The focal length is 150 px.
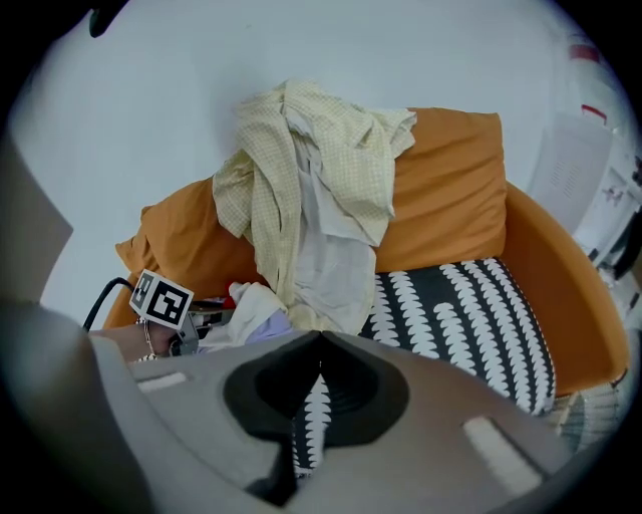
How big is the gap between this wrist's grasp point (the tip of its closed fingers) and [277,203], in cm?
18.6

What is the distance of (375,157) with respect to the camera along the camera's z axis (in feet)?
0.549

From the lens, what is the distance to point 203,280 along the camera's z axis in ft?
1.030

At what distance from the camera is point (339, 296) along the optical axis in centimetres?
31.4

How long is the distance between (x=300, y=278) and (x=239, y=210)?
0.582 feet

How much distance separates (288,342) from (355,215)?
0.194 m

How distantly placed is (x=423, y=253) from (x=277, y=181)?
12.08 inches

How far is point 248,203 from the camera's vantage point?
0.224 metres

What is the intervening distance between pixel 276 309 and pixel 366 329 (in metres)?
0.175

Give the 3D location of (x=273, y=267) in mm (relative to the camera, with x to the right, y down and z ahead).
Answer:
(-89, 19, 267)

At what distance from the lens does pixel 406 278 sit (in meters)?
0.316

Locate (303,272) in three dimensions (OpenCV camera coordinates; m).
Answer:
(-0.040, 0.033, 0.313)

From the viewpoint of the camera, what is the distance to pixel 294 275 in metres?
0.299

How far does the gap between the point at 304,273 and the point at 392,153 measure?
0.267 meters

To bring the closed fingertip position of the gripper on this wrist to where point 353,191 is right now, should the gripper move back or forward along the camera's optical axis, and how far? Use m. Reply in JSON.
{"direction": "forward", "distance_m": 0.076}

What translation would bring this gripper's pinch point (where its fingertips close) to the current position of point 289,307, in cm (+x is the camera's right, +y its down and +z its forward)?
(-6.2, 5.4, 19.8)

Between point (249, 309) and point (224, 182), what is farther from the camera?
point (249, 309)

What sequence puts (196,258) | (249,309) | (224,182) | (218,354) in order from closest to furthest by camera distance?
1. (218,354)
2. (224,182)
3. (249,309)
4. (196,258)

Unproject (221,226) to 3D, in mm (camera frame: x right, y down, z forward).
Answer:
(-200, -61, 264)

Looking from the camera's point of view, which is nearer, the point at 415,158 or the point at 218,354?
the point at 218,354

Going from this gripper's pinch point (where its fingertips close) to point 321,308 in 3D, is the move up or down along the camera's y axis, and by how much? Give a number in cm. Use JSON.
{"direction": "down", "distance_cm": 5.5}

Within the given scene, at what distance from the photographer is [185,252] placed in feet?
0.939

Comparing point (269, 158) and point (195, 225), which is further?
point (195, 225)

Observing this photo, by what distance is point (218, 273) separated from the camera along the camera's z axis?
0.999 feet

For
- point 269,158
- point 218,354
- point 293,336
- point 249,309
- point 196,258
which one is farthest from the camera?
point 196,258

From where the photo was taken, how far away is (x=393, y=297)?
29.6 cm

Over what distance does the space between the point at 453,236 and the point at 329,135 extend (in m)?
0.301
